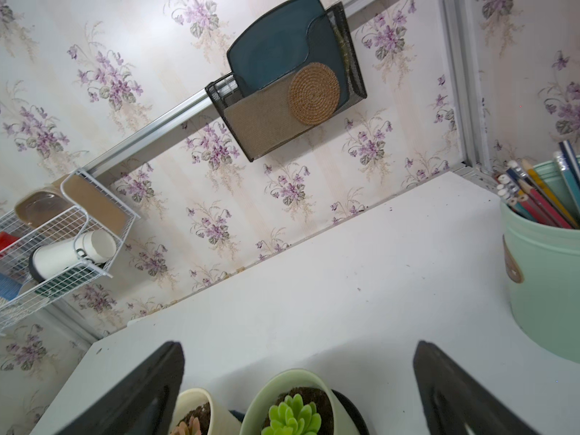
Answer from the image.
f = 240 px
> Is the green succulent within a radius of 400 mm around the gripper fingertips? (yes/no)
Yes
